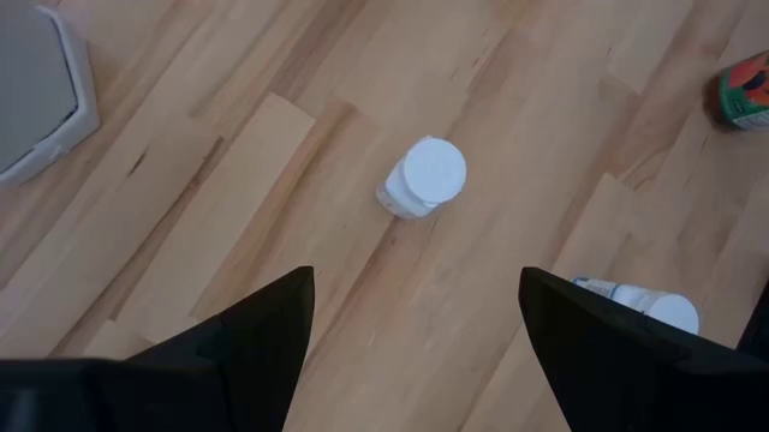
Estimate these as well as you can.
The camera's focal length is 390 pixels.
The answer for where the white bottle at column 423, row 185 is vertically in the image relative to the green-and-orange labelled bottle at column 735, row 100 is down.
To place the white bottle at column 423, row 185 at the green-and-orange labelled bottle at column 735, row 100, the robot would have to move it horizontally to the right in the image.
